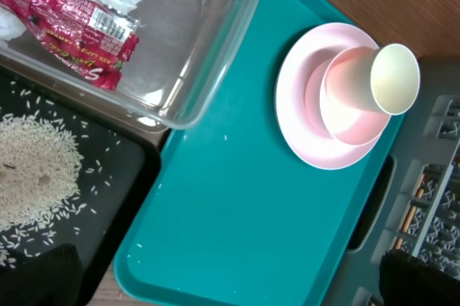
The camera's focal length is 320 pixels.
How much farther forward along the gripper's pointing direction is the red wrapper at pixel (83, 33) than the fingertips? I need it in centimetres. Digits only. 20.3
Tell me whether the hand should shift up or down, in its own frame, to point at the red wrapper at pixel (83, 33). up
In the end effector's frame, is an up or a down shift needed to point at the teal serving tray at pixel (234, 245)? down
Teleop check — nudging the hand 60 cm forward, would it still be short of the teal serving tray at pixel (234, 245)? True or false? False
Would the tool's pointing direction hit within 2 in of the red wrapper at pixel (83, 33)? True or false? False
